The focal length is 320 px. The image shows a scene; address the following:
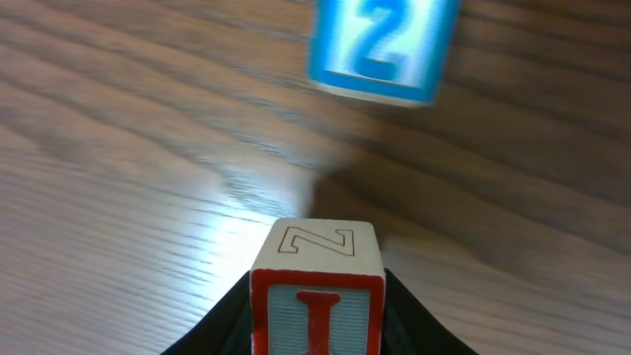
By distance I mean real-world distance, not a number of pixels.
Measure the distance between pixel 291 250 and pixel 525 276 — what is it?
0.086 metres

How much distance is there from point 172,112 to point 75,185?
0.182 feet

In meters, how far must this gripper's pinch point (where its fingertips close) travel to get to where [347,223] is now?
0.023

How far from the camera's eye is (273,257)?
0.075 metres

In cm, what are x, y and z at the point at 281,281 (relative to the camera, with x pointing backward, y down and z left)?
(-7.1, 2.3, 0.7)

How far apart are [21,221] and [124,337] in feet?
0.226

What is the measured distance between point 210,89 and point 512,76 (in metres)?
0.101

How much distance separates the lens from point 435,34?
0.073m

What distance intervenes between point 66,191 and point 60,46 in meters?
0.058

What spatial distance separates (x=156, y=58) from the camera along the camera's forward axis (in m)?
0.117

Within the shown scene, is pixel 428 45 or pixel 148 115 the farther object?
pixel 148 115

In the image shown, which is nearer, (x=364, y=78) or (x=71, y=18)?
(x=364, y=78)

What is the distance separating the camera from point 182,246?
0.421 feet

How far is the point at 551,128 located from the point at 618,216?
36mm

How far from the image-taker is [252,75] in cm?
11.2

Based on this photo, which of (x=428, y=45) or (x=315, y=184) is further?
(x=315, y=184)

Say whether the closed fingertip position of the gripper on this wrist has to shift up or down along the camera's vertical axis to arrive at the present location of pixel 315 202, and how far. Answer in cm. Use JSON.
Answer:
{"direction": "up", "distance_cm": 2.5}

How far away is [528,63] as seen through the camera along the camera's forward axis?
9.8 centimetres

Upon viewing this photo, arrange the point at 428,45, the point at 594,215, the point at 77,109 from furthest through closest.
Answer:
the point at 77,109, the point at 594,215, the point at 428,45

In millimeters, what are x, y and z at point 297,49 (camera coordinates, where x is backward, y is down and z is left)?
(-108, -43, 5)

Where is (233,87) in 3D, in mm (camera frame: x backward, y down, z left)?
(-114, -32, 28)

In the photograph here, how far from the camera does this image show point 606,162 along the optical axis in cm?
9.9

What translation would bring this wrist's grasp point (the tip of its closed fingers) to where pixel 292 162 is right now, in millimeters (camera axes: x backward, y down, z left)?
(-20, -40, 7)

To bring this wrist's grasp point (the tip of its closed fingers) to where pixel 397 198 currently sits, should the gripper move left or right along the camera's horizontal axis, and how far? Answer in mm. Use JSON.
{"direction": "right", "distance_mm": 30}

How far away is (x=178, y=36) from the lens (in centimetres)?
11.4

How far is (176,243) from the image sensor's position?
0.129 meters

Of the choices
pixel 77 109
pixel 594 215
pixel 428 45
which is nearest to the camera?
pixel 428 45
